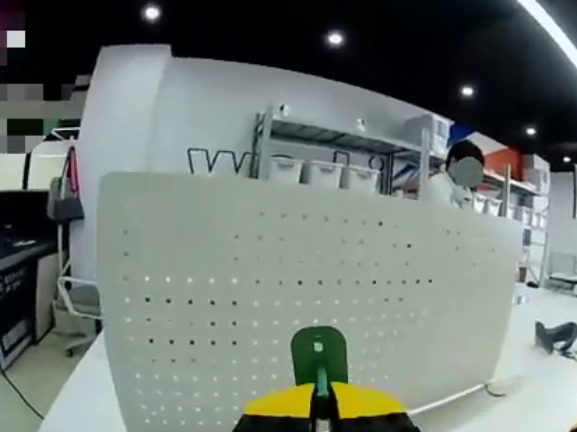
<question>The green hook: how wide?</question>
<answer>Roughly 2.2 centimetres.</answer>
<question>Tell me the distance between the camera and the pegboard.</question>
<answer>35.1 centimetres from the camera.</answer>
<question>what is distance of the green hook to the camera</question>
<answer>11.9 centimetres.</answer>
